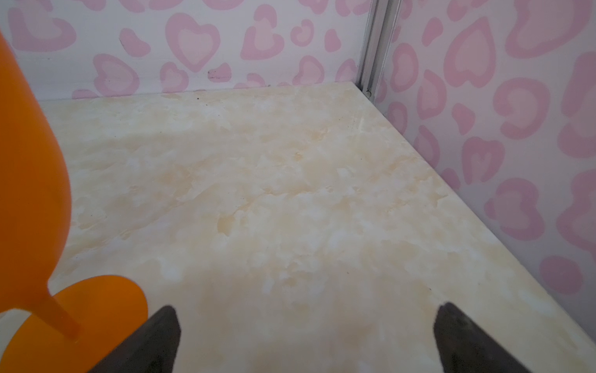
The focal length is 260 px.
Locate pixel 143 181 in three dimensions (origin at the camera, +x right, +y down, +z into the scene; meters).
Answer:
(-0.152, -0.006, 0.262)

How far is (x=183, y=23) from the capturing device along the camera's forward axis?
362mm

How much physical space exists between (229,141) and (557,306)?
0.337 metres

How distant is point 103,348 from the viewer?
0.167 metres

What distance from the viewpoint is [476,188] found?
32.6 centimetres

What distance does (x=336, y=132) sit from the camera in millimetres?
344

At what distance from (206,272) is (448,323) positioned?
16.7 centimetres

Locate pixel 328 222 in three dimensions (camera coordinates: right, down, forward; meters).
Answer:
(0.029, 0.031, 0.243)

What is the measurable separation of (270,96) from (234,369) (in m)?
0.327

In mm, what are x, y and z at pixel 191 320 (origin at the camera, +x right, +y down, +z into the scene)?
(-70, 83, 181)

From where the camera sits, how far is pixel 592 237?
0.746 ft

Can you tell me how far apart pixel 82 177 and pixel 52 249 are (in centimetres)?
18.9

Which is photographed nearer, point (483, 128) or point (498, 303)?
point (498, 303)

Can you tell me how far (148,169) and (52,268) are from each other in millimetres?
172

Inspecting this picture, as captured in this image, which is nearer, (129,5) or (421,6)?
(129,5)

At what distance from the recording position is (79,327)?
0.171 m

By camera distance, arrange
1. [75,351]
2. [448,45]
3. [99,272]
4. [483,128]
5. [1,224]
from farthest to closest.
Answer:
[448,45], [483,128], [99,272], [75,351], [1,224]

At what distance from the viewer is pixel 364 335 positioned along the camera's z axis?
0.182 m

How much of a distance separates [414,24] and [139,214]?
428 mm

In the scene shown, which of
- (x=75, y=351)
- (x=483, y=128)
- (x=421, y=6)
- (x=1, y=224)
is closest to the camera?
(x=1, y=224)

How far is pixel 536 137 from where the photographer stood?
0.836 feet

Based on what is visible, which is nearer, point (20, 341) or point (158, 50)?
point (20, 341)

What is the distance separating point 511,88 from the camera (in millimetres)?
269
